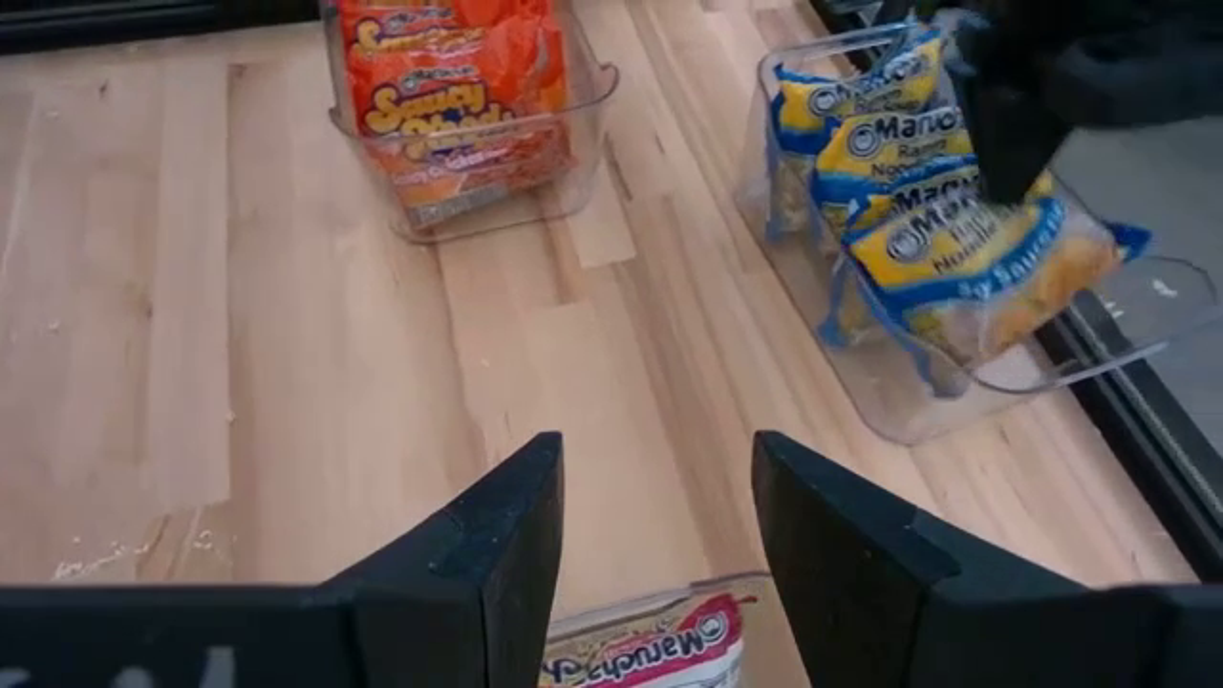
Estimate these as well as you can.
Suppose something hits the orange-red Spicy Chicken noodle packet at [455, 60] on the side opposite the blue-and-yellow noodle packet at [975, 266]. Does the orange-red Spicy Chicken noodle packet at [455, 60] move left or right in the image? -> Right
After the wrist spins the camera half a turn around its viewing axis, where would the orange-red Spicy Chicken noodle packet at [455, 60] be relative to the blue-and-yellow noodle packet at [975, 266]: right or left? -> Right
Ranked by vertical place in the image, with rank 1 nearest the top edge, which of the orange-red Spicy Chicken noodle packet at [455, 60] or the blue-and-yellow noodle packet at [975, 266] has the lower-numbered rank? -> The orange-red Spicy Chicken noodle packet
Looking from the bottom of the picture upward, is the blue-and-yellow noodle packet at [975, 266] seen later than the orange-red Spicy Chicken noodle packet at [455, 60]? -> No
